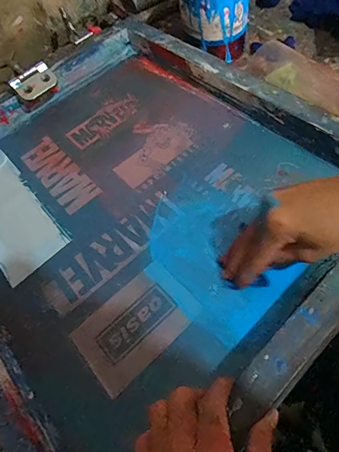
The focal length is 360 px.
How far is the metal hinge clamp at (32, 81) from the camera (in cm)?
54.3
